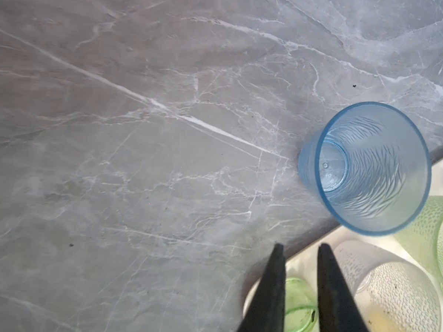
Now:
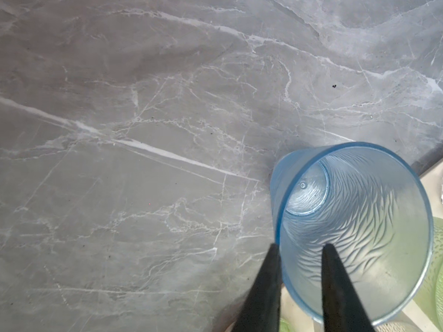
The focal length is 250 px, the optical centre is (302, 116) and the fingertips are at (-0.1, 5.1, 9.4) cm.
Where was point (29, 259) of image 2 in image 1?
[106, 203]
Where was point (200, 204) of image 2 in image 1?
[240, 173]
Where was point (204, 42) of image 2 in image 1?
[251, 45]
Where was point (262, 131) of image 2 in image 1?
[293, 118]
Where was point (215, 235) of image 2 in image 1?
[250, 201]
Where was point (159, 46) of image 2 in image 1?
[217, 45]
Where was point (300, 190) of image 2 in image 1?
[323, 169]
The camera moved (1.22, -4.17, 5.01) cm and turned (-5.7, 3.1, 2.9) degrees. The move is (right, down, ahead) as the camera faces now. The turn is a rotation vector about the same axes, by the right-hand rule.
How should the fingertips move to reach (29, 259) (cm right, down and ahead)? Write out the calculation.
Same point in image 1: (106, 203)
Lens distortion: small
Without the rotation = (106, 203) rotated by (5.7, -3.1, -2.9) degrees = (94, 189)
Parallax in y = 189 - 259 = -70 px
Pixels from centre = 189 - 116 = 73 px
Depth = (focal length × move down - pixels from centre × move ahead) / parallax = (250 × (-4.17) - 73 × 5.01) / (-70) = (-1042.5 - 365.73) / (-70) = -1408.23 / (-70) = 20.1 cm
Right of the camera ≈ -22.0 cm
Down from the camera ≈ 10.8 cm
From the fingertips = (right, down, depth) - fingertips = (-22.0, 10.8, 20.1) - (-0.1, 5.1, 9.4) = (-21.9, 5.7, 10.7) cm
If I closed now, would that point be between the fingertips? no
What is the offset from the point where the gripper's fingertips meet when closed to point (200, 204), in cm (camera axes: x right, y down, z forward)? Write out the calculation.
Same point in image 1: (240, 173)
Lens distortion: small
Without the rotation = (240, 173) rotated by (5.7, -3.1, -2.9) degrees = (229, 151)
Parallax in y = 151 - 204 = -53 px
Pixels from centre = 151 - 116 = 35 px
Depth = (focal length × move down - pixels from centre × move ahead) / parallax = (250 × (-4.17) - 35 × 5.01) / (-53) = (-1042.5 - 175.35) / (-53) = -1217.85 / (-53) = 23.0 cm
Right of the camera ≈ -9.3 cm
Down from the camera ≈ 7.6 cm
From the fingertips = (right, down, depth) - fingertips = (-9.3, 7.6, 23.0) - (-0.1, 5.1, 9.4) = (-9.2, 2.5, 13.6) cm
If I closed now, would that point be between the fingertips? no
